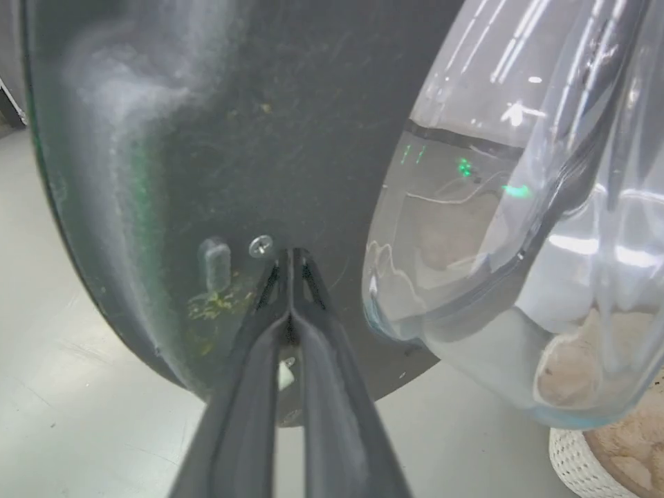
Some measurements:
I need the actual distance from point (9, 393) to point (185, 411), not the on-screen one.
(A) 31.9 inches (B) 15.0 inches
(B)

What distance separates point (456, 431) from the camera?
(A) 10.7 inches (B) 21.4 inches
(B)

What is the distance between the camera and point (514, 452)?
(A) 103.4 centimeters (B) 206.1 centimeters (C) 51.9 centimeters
(C)

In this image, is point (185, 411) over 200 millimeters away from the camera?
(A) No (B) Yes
(B)

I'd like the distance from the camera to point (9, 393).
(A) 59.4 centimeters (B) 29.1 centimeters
(A)

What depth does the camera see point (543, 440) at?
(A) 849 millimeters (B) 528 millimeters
(B)

